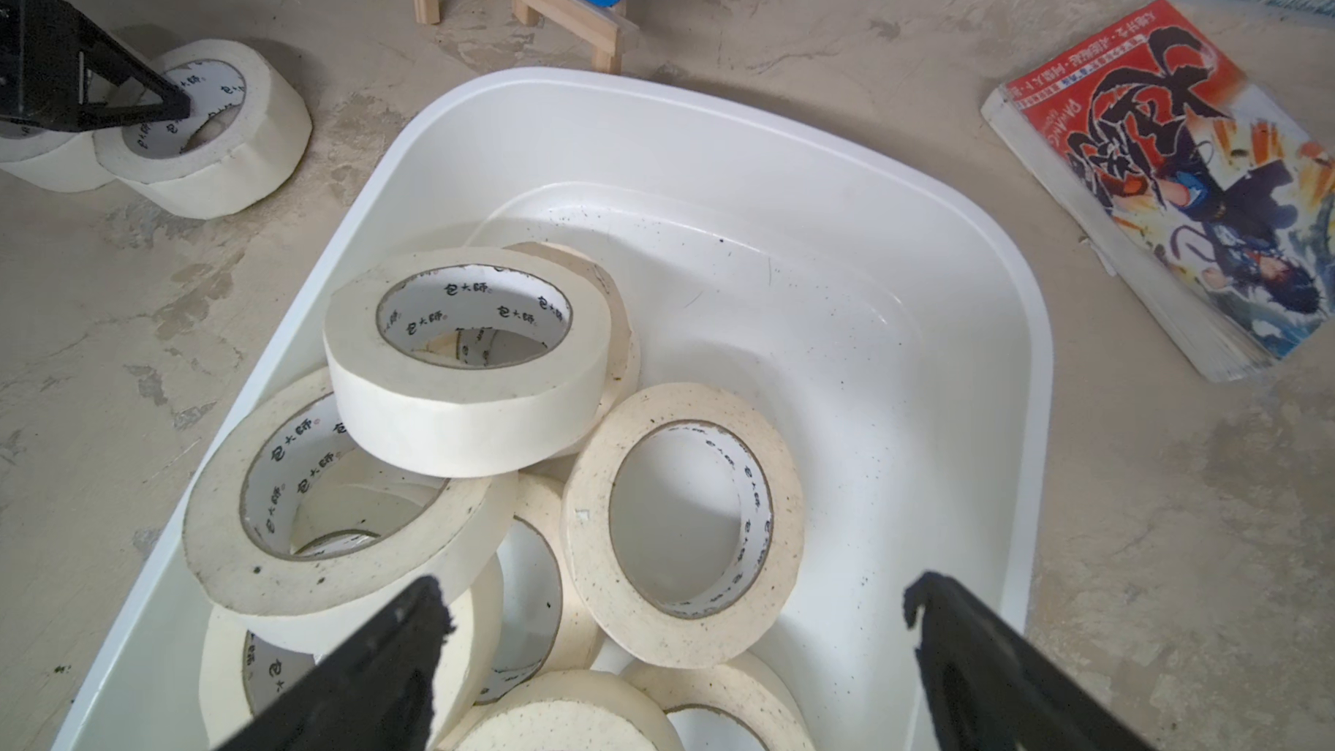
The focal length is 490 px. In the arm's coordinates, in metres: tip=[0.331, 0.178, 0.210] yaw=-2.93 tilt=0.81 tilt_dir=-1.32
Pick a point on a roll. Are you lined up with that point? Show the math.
Roll: pixel (439, 416)
Where the gripper would land if it went straight down: (698, 548)
Error right in the picture ≈ -0.092 m
Error up in the picture ≈ 0.047 m
Picture right, in the arm's axes = (cos(yaw), sin(yaw)) = (cos(-2.93), sin(-2.93)) = (-0.978, -0.210)
Picture up, in the arm's axes = (-sin(yaw), cos(yaw)) = (0.210, -0.978)
Move = error right * picture right + error up * picture up = -0.092 * (-0.978, -0.210) + 0.047 * (0.210, -0.978) = (0.100, -0.027) m
Goal = tip + move = (0.331, 0.178) + (0.100, -0.027) = (0.431, 0.151) m
Distance to move = sqrt(0.100^2 + (-0.027)^2) = 0.104 m
Lined up (within 0.02 m)? 0.104 >= 0.02, so no
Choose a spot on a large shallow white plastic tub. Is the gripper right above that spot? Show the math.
Large shallow white plastic tub: pixel (819, 282)
Where the gripper would land if it went straight down: (698, 548)
Error right in the picture ≈ 0.079 m
Error up in the picture ≈ 0.148 m
Picture right, in the arm's axes = (cos(yaw), sin(yaw)) = (cos(-2.93), sin(-2.93)) = (-0.978, -0.210)
Picture up, in the arm's axes = (-sin(yaw), cos(yaw)) = (0.210, -0.978)
Move = error right * picture right + error up * picture up = 0.079 * (-0.978, -0.210) + 0.148 * (0.210, -0.978) = (-0.046, -0.161) m
Goal = tip + move = (0.331, 0.178) + (-0.046, -0.161) = (0.285, 0.017) m
Distance to move = sqrt((-0.046)^2 + (-0.161)^2) = 0.167 m
Lined up (within 0.02 m)? 0.167 >= 0.02, so no
